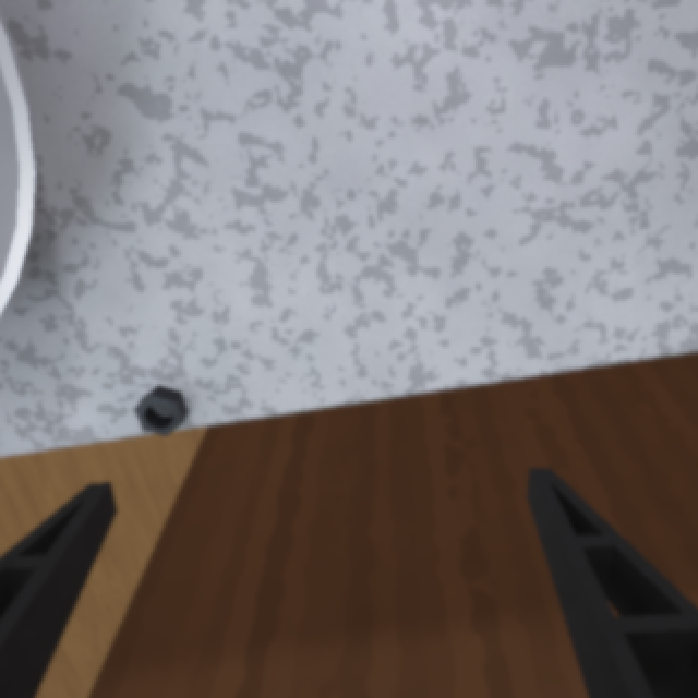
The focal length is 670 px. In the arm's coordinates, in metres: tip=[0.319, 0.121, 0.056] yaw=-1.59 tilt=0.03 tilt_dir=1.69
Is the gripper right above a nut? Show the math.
Nut: pixel (155, 419)
Spot straight below the gripper: (344, 321)
Error right in the picture ≈ -0.059 m
Error up in the picture ≈ -0.031 m
Picture right, in the arm's axes = (cos(yaw), sin(yaw)) = (cos(-1.59), sin(-1.59)) = (-0.019, -1.000)
Picture up, in the arm's axes = (-sin(yaw), cos(yaw)) = (1.000, -0.019)
Move = error right × picture right + error up × picture up = -0.059 × (-0.019, -1.000) + (-0.031) × (1.000, -0.019) = (-0.030, 0.060) m
Goal = tip + move = (0.319, 0.121) + (-0.030, 0.060) = (0.289, 0.181) m
Length of the move = √((-0.030)² + 0.060²) = 0.067 m
Lined up (within 0.02 m)? 0.067 ≥ 0.02, so no
